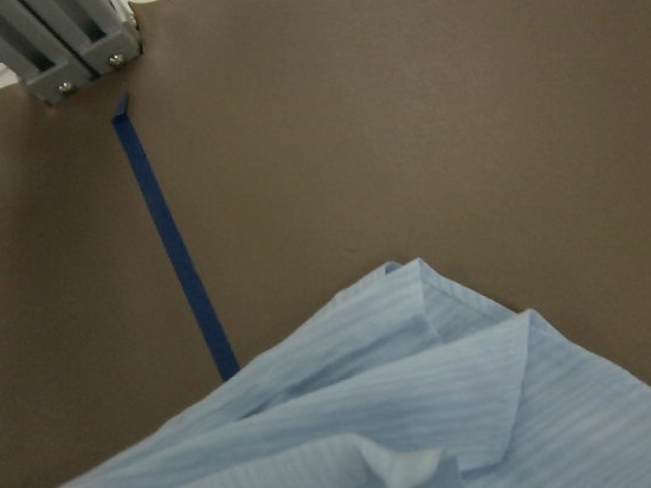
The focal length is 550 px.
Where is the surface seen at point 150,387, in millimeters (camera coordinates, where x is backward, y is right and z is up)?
(-269, -84, -69)

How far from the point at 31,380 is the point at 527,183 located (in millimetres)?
264

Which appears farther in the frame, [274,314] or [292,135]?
[292,135]

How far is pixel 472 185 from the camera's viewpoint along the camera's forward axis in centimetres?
26.6

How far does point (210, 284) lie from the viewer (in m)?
0.28

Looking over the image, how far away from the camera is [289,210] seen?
28.0 cm

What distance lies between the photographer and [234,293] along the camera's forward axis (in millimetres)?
274

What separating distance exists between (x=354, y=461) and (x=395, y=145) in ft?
0.51

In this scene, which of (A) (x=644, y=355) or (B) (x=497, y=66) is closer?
(A) (x=644, y=355)

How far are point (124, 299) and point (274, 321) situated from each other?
0.260ft

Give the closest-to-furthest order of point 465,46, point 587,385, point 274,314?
point 587,385
point 274,314
point 465,46

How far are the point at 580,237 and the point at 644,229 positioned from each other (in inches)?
1.12

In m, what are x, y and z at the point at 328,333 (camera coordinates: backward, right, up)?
(-0.242, 0.001, -0.039)

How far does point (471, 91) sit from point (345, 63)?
0.07 m

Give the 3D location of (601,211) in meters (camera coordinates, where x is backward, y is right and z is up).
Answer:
(-0.251, 0.129, 0.015)

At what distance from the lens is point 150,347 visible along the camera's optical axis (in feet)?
0.90

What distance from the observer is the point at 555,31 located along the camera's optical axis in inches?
11.06

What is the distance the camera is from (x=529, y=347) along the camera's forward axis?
0.783 ft

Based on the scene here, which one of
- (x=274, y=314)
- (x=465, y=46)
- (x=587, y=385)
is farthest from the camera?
(x=465, y=46)

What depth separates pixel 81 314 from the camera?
28.6cm

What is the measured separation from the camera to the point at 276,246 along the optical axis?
27.6 centimetres

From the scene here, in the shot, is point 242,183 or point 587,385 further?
point 242,183

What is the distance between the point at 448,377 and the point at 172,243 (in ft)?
0.50
